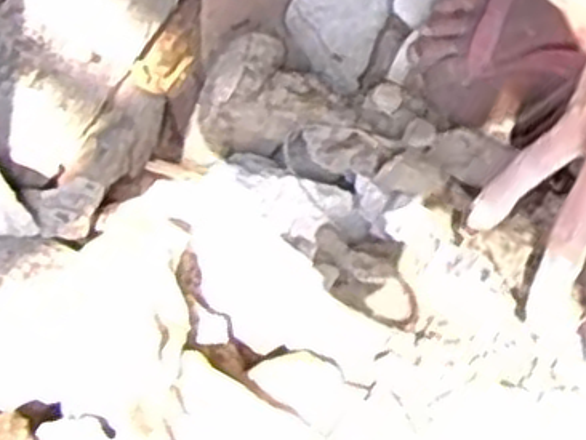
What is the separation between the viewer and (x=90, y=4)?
766mm

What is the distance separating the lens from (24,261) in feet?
2.175

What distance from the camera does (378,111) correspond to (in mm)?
636

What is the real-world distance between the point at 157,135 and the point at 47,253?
0.451 ft

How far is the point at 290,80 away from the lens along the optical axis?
62.9cm

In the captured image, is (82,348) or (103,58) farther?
(103,58)

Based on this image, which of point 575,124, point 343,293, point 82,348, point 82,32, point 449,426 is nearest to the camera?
point 575,124

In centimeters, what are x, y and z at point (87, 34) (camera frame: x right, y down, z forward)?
(-14.7, -13.3, 75.7)

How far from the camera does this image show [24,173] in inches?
28.81

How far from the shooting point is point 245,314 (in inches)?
26.51

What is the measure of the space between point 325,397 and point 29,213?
0.243 meters

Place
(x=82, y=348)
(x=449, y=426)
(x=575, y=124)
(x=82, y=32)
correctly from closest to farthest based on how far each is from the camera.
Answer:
(x=575, y=124) < (x=449, y=426) < (x=82, y=348) < (x=82, y=32)

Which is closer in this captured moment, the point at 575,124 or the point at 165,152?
the point at 575,124

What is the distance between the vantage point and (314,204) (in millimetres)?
641

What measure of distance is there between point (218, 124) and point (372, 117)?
98mm

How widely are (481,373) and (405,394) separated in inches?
1.59

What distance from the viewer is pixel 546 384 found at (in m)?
0.512

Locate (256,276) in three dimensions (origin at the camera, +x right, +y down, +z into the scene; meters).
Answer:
(-0.023, 0.035, 0.668)

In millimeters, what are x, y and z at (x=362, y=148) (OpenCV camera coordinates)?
(41, -42, 613)

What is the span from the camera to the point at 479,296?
0.540 metres

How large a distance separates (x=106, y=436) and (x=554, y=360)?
253mm

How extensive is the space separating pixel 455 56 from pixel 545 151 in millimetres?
242

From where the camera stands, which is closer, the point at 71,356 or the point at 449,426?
the point at 449,426
